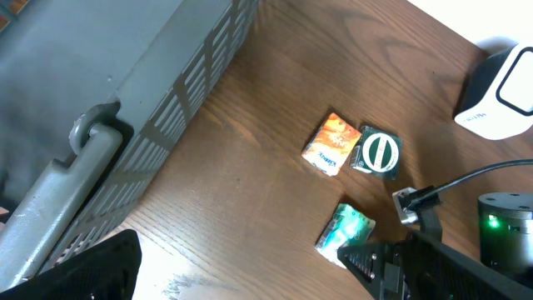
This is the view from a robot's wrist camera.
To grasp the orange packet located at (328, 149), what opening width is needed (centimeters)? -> 5.3
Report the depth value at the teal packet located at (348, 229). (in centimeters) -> 36.0
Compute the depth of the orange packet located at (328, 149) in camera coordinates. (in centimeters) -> 36.9
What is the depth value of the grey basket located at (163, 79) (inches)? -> 6.9
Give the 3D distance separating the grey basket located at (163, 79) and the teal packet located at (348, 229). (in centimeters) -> 29.6
